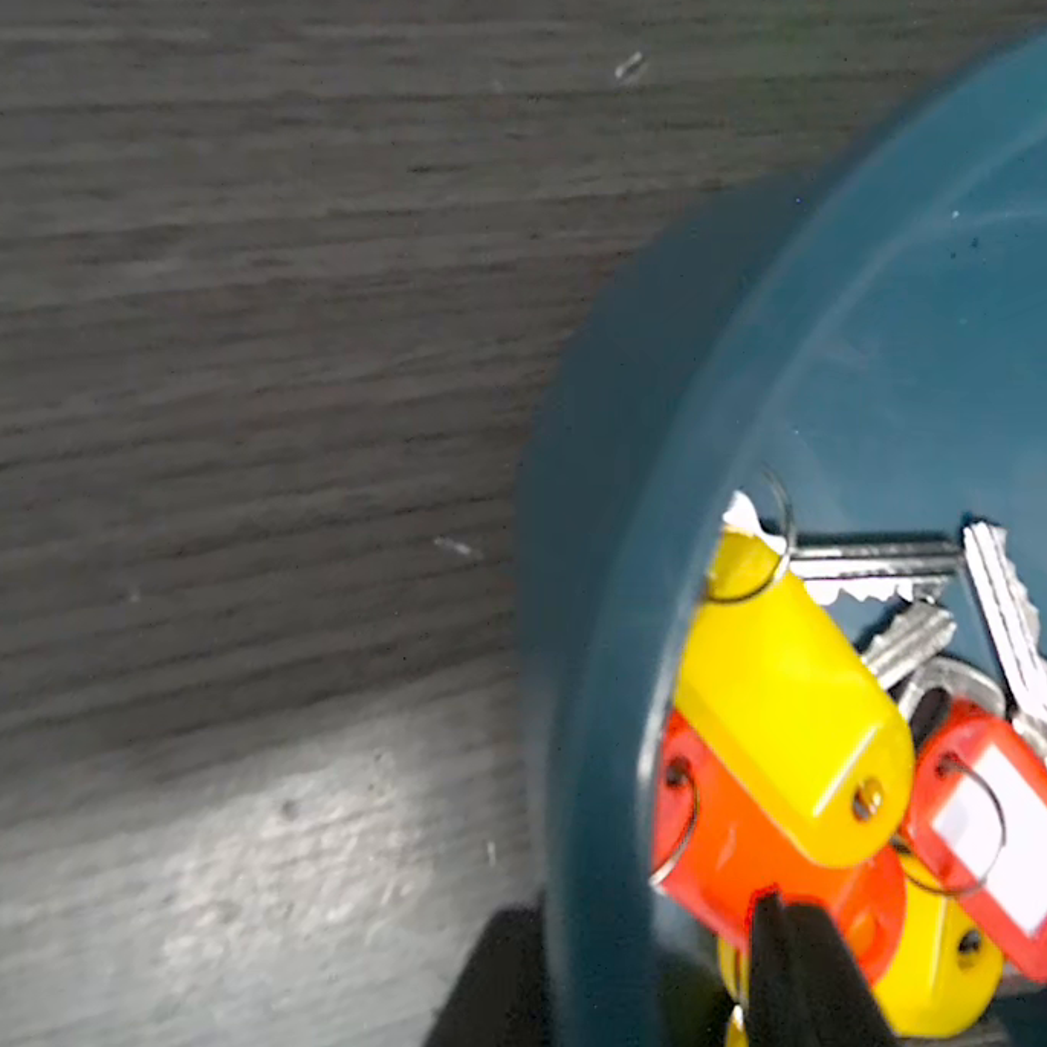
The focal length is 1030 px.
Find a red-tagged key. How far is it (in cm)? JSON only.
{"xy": [1006, 839], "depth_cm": 13.1}
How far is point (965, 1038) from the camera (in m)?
0.140
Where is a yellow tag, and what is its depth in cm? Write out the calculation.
Location: (783, 700)
Edge pixels: (721, 760), (853, 649)
Size in pixels = sqrt((853 - 721)**2 + (760 - 649)**2) = 172 px
Real size ~ 1.9 cm
Distance = focal length * real size / size in pixels = 1030 * 1.9 / 172 = 11.4 cm
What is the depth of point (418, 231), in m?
0.113
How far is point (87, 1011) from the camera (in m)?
0.113
